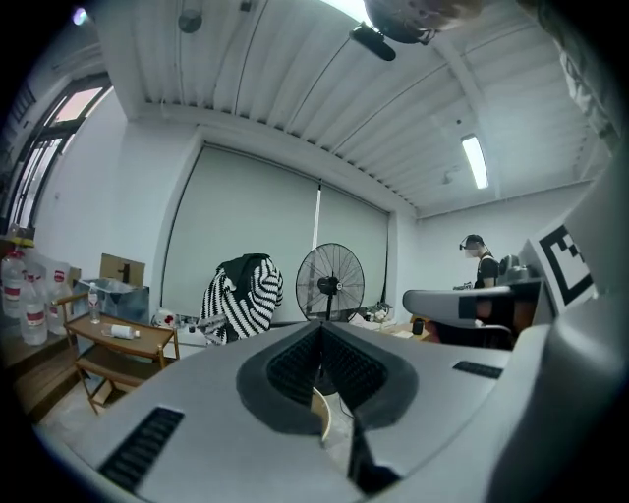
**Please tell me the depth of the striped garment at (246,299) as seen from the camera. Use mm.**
Approximately 966 mm.

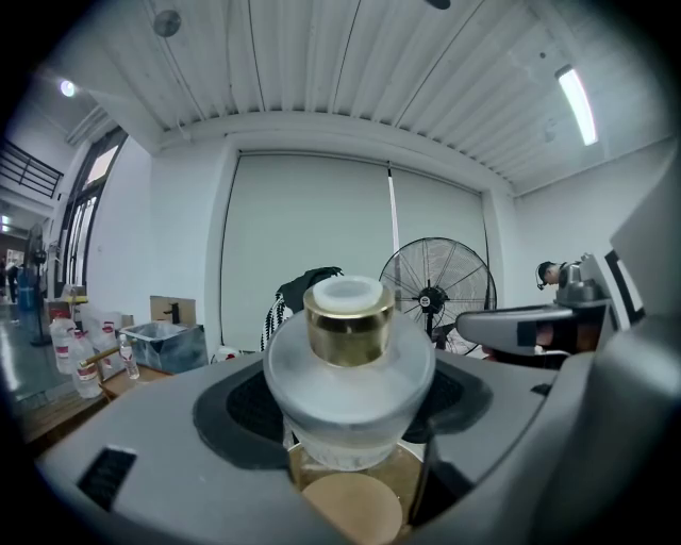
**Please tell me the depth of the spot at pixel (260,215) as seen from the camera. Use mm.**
Approximately 1378 mm.

